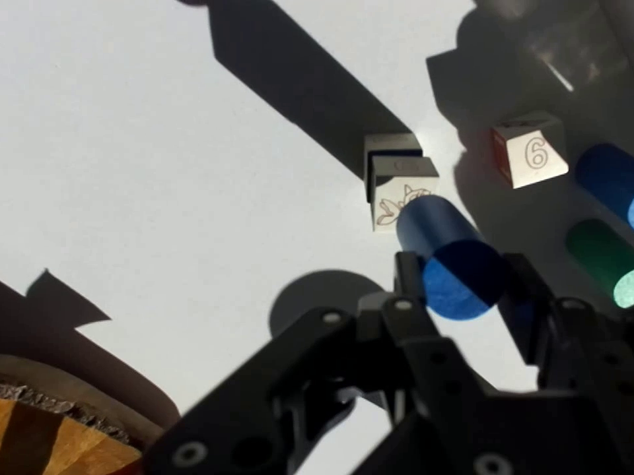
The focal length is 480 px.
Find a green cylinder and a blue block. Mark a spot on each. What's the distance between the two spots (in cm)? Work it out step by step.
Green cylinder: pixel (615, 264), depth ≈ 26.7 cm
Blue block: pixel (433, 223), depth ≈ 18.2 cm
Gap in the image plane ≈ 11.3 cm
Depth gap = 26.7 - 18.2 = 8.5 cm
Total distance = √(gap in the image plane² + depth gap²) = √(11.3² + 8.5²) = 14.1 cm
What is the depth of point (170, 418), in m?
0.367
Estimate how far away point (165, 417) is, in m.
0.366
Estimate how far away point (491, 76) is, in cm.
26.2
